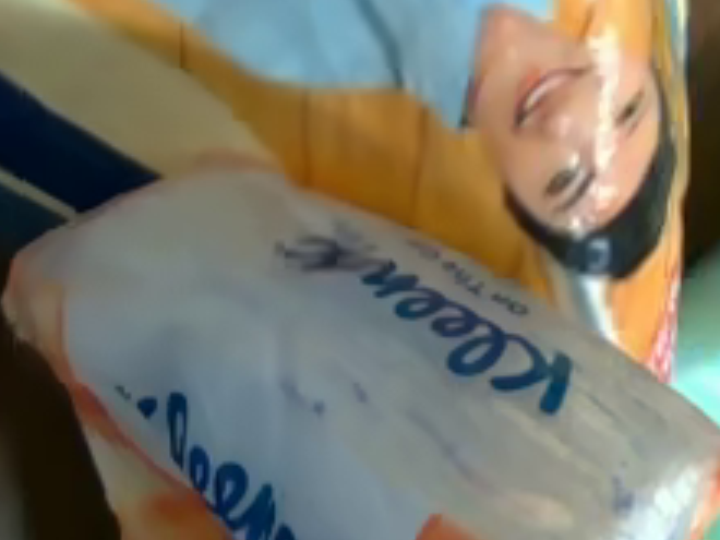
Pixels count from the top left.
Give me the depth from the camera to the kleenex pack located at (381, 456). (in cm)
7.2cm

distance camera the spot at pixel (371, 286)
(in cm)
8.3cm

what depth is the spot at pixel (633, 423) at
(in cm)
7.5cm

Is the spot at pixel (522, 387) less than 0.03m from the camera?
No

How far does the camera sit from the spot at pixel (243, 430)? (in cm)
7.8cm

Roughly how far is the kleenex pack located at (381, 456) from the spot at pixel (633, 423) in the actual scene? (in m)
0.018m

